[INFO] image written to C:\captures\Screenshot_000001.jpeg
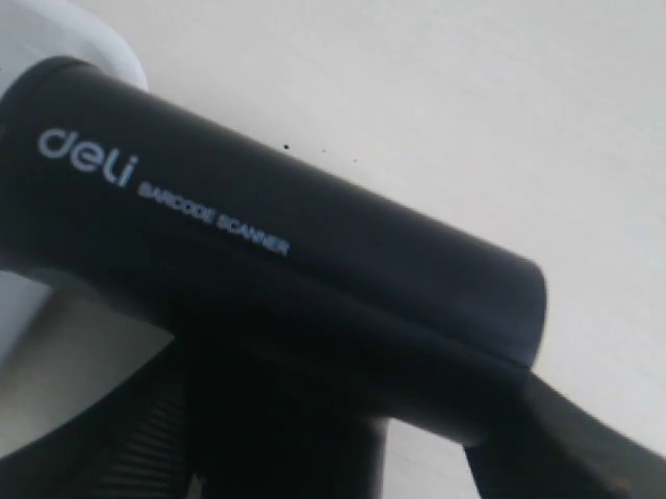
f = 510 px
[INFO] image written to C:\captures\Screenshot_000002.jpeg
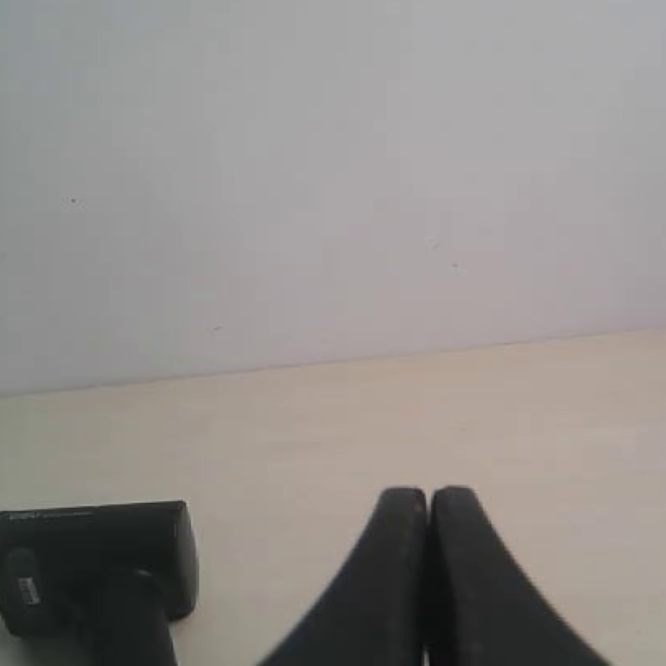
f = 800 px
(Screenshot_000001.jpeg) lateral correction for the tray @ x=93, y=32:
Left.
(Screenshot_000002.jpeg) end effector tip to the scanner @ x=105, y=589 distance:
27.9 cm.
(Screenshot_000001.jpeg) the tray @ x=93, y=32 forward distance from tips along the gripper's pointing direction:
5.2 cm.
